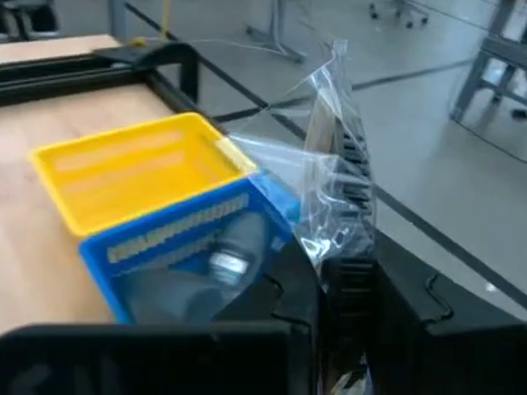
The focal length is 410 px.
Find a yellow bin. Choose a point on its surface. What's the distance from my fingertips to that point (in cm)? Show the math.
Where the fingertips would meet: at (332, 239), depth ≈ 10.9 cm
Yellow bin: at (126, 172), depth ≈ 38.6 cm
Ahead = object depth − fingertip depth = 38.6 − 10.9 = 27.7 cm
Right of the fingertips ≈ -16.8 cm
Down from the fingertips ≈ -1.6 cm
Straight-line distance = √(ahead² + right² + down²) = √(27.7² + (-16.8)² + (-1.6)²) = 32.4 cm
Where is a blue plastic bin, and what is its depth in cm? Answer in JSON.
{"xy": [165, 240], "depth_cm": 30.6}
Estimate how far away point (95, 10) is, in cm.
293.7
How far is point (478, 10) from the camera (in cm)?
472.9
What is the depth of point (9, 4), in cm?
171.8
